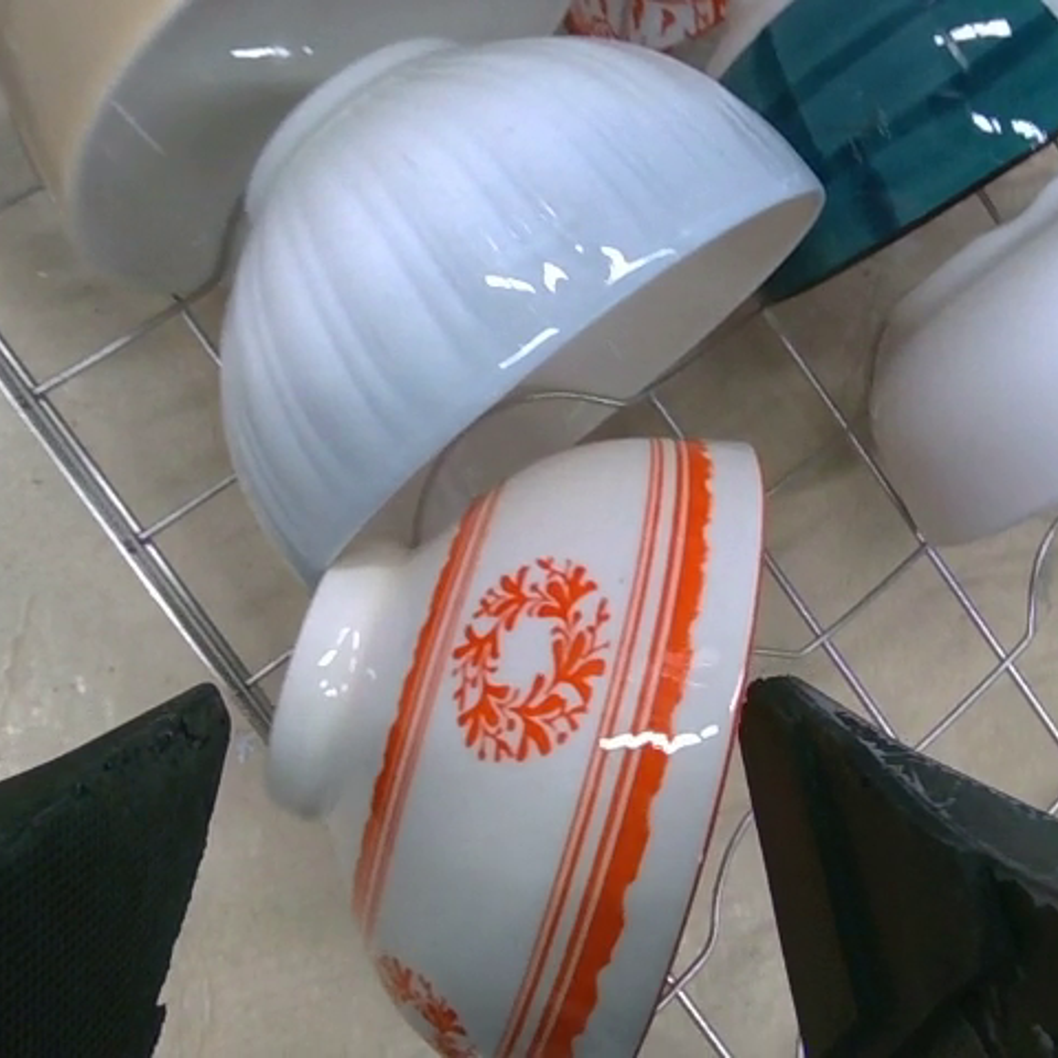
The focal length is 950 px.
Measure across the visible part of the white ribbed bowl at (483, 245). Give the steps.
Actual span ~ 9.4 cm
Edges: (224, 429), (705, 74)
Span in the image = sqrt((705 - 224)**2 + (429 - 74)**2) = 598 px
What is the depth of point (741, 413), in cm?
29.4
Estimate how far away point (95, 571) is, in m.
0.239
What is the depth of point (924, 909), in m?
0.089
